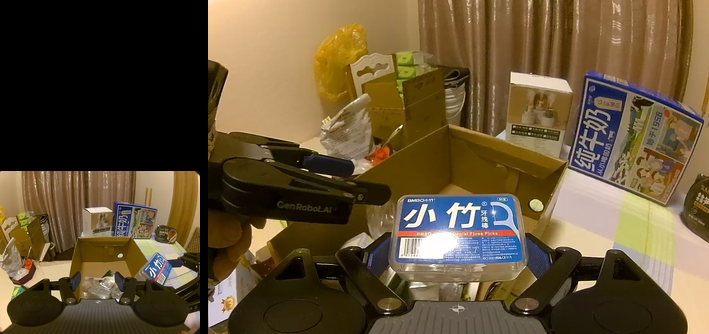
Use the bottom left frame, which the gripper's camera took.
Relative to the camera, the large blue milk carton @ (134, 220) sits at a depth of 507mm.
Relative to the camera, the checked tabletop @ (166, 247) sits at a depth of 521mm.
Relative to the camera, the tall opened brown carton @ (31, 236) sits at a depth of 723mm.
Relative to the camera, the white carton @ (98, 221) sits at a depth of 459mm.
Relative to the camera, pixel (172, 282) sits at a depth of 308mm.
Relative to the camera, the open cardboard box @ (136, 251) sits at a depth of 306mm.
